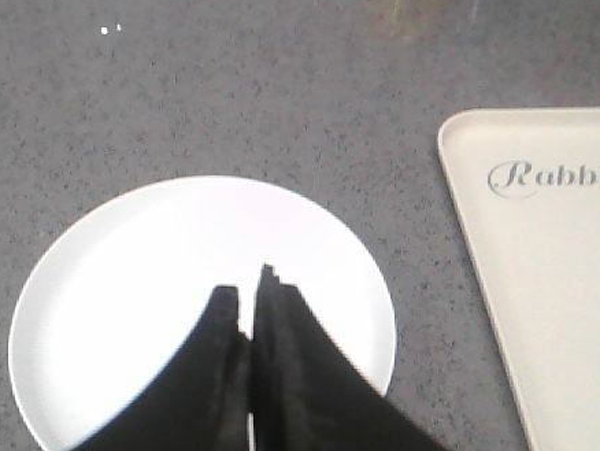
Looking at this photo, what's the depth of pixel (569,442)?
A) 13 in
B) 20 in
A)
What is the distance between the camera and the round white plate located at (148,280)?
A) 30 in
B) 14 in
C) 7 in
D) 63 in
B)
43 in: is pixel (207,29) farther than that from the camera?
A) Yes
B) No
B)
